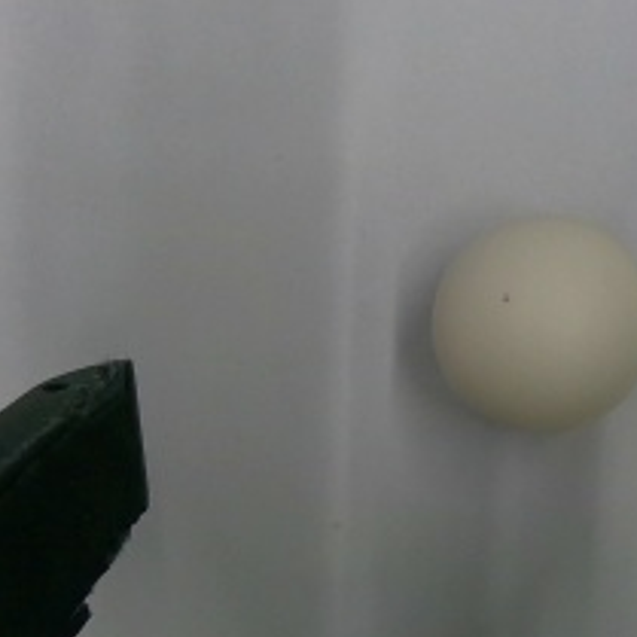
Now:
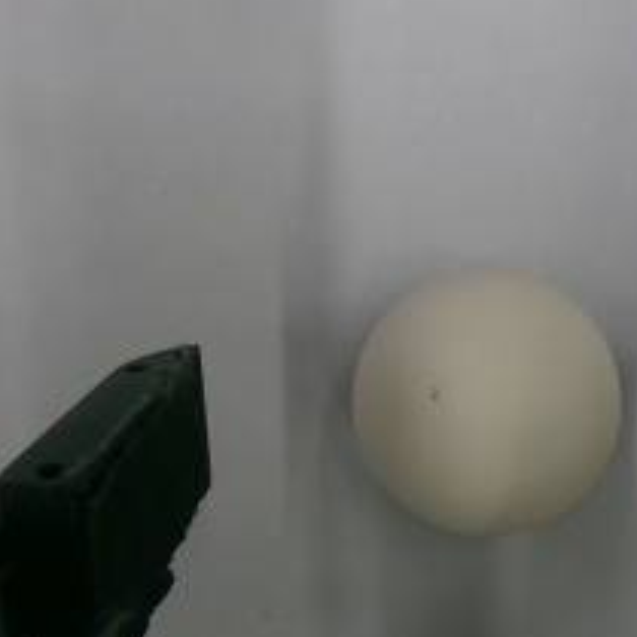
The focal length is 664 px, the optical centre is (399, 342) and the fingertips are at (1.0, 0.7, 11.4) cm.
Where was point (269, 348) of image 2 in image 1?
[334, 294]
